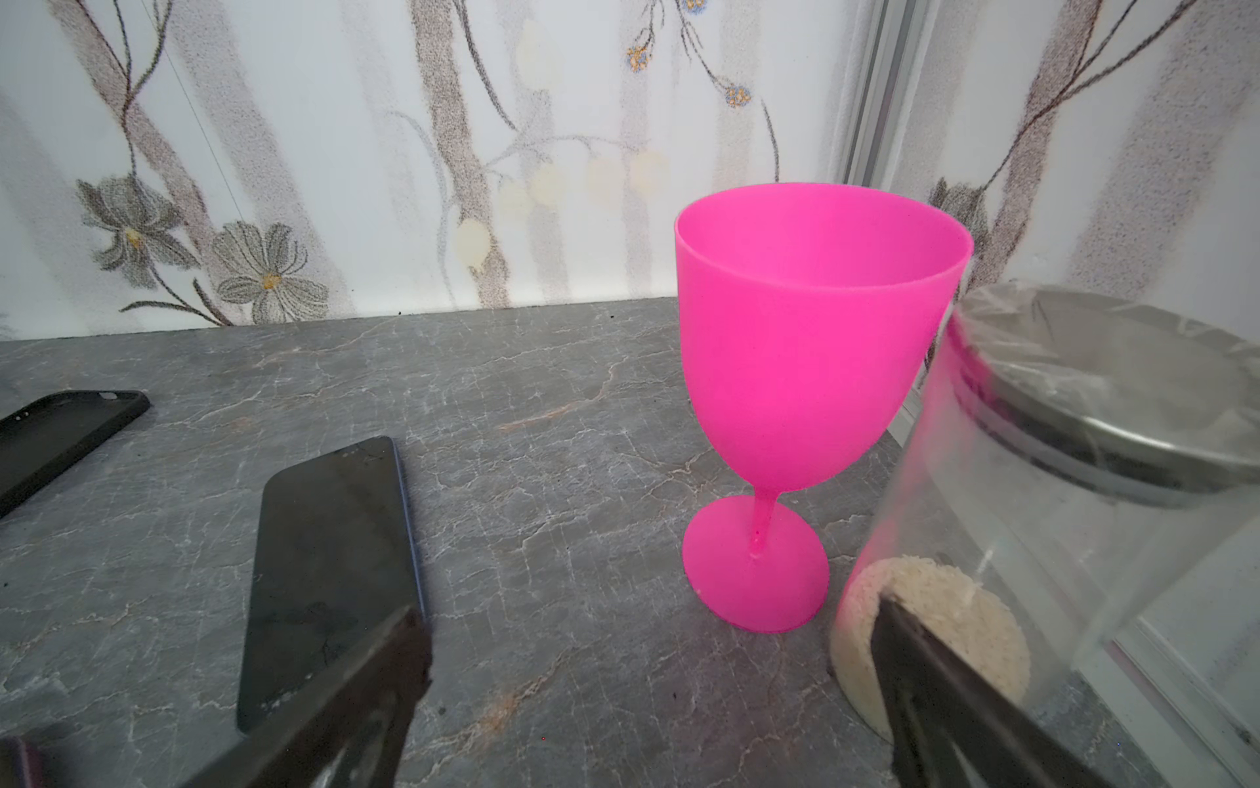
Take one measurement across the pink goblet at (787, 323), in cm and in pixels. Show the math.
Actual size ≈ 18.1 cm
Edge pixels: (683, 566), (847, 185)
Size in pixels = √((847 - 683)² + (566 - 185)²) = 415 px
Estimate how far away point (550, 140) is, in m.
0.427
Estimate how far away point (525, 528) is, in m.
0.248
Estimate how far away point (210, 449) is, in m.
0.297
